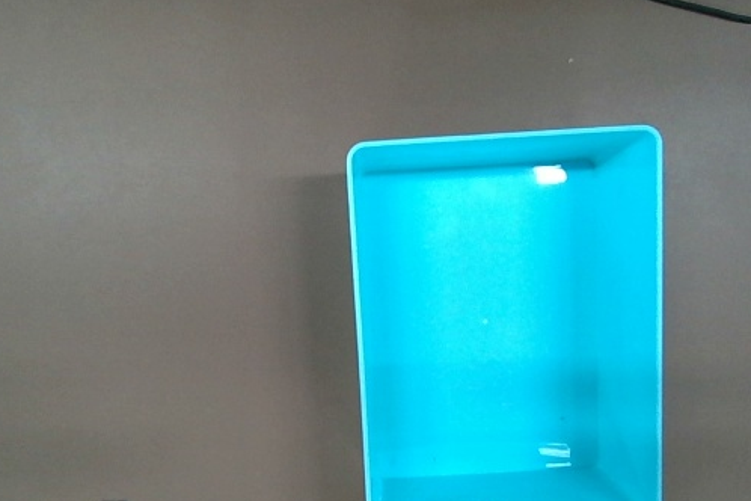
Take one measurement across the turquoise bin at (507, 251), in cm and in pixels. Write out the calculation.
Physical span ≈ 25.5 cm
Opposite edges: (358, 340), (661, 324)
Span in pixels = sqrt((661 - 358)^2 + (340 - 324)^2) = 303 px
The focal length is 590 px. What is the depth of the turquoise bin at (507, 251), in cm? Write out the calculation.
Depth = focal length * physical span / span in pixels = 590 * 25.5 / 303 = 49.7 cm
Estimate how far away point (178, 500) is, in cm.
58.0
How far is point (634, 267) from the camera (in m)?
0.458
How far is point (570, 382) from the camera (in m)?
0.553
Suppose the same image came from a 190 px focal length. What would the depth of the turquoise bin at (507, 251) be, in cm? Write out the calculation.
Depth = focal length * physical span / span in pixels = 190 * 25.5 / 303 = 16.0 cm
